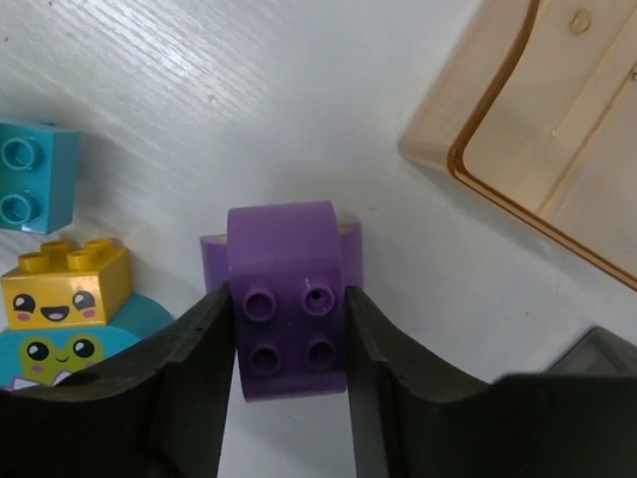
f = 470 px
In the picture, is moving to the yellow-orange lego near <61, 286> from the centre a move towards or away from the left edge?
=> Towards.
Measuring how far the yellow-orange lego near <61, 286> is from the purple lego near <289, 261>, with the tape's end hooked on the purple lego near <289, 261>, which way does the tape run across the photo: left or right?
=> Left.
